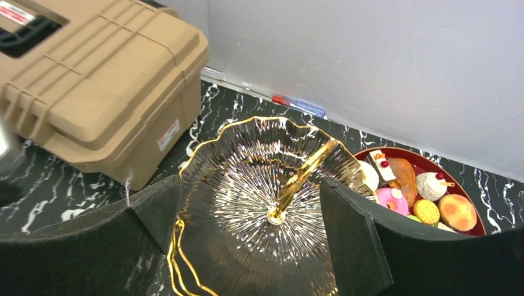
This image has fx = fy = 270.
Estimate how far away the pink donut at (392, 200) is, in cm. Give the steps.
True span ≈ 5.9 cm
Opposite edges: (377, 191), (408, 206)
Span in the image = √((408 - 377)² + (206 - 191)²) = 34 px
Distance from the camera = focal length × true span / span in the image = 270 × 5.9 / 34 = 46.9 cm
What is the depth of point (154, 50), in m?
0.325
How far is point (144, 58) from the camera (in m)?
0.317
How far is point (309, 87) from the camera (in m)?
0.551
